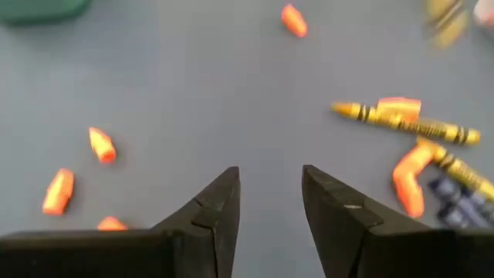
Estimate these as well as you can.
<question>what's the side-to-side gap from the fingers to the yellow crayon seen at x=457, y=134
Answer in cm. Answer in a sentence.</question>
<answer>The left/right displacement of the yellow crayon seen at x=457, y=134 relative to the tool tip is 12 cm right.</answer>
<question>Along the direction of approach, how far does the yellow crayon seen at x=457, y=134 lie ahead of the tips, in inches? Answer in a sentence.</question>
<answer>To be level with the yellow crayon seen at x=457, y=134, the gripper must still advance 2 in.</answer>
